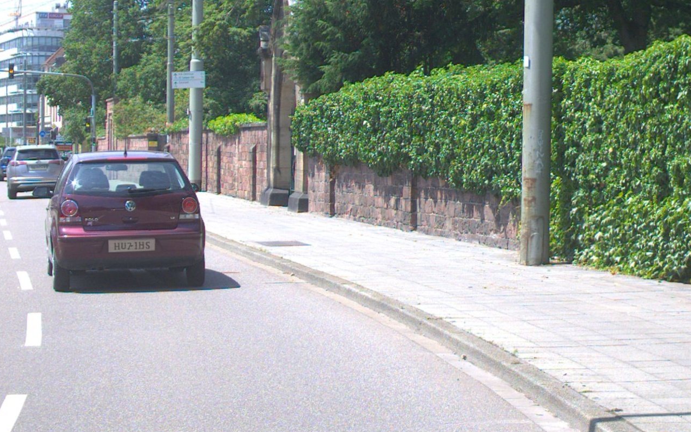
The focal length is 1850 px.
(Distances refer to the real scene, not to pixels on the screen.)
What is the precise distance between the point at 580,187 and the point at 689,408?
36.6 feet

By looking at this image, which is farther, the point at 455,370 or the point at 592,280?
the point at 592,280

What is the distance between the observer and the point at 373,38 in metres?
35.7

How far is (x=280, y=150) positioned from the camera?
44842mm

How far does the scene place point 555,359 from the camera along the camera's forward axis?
12.3 m

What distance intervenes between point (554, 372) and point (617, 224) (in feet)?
28.2

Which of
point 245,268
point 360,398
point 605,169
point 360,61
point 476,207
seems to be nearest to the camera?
point 360,398

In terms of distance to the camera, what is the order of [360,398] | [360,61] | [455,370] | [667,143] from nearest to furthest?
[360,398] < [455,370] < [667,143] < [360,61]

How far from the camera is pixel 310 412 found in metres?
10.6

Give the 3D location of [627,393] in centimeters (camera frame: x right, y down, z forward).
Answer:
(162, 101, 1064)

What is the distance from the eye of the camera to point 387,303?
16.8 meters

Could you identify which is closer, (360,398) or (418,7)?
(360,398)

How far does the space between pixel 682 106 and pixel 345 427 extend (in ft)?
28.6

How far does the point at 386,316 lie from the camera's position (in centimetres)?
1653

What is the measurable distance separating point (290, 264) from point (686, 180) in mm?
6343

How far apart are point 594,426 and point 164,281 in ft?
40.0

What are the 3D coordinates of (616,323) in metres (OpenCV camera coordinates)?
(2.13, 0.84, 14.62)

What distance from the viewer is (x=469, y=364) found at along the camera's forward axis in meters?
12.9

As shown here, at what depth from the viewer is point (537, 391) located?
36.2ft

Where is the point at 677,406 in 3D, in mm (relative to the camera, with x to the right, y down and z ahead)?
(1811, 1031, 10094)

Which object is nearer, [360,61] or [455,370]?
[455,370]

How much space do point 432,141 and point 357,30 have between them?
26.7ft

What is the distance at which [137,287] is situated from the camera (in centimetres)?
2039
